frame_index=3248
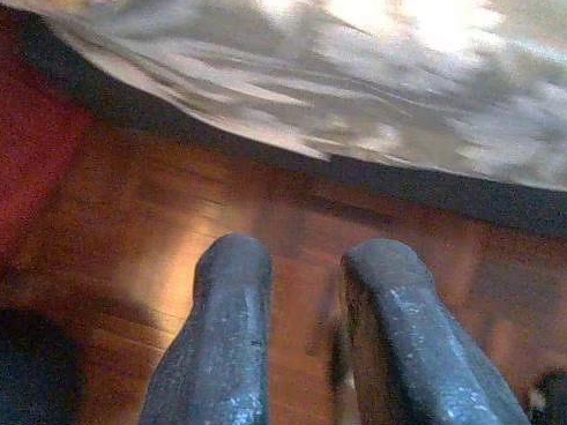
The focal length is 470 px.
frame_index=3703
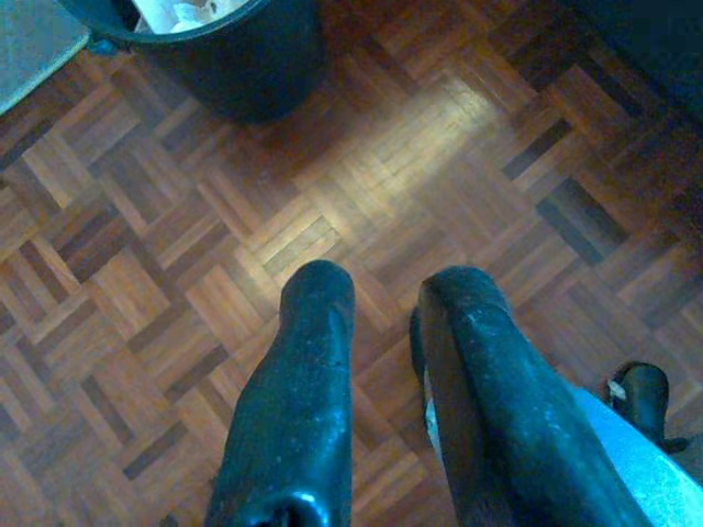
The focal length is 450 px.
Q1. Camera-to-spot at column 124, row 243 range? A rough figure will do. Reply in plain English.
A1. Roughly 70 cm from the viewpoint.

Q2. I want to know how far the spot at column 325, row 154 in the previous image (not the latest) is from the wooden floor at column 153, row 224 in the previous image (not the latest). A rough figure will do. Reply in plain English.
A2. ~29 cm

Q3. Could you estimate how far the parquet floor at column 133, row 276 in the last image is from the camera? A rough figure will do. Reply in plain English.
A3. Maybe 69 cm.

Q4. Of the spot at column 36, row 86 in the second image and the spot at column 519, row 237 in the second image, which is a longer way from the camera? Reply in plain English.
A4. The spot at column 36, row 86 in the second image, I'd say.

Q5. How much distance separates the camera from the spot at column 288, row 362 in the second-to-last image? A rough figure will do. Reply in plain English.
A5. Somewhere near 64 cm.

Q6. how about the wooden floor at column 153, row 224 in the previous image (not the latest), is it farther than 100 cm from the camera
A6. no

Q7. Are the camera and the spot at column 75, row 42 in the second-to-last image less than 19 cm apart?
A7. no

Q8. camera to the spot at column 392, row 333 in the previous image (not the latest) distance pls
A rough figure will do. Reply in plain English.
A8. Estimated at 7 cm.

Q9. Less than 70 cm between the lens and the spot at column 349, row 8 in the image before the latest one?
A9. yes

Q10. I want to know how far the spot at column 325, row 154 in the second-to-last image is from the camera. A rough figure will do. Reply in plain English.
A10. Maybe 51 cm.

